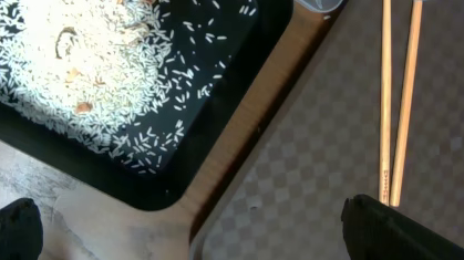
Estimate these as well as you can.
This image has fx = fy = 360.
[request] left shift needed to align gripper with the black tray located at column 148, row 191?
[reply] yes
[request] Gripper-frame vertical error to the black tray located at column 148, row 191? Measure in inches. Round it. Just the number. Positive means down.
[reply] 4
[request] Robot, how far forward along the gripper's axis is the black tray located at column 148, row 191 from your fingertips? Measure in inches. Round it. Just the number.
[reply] 5
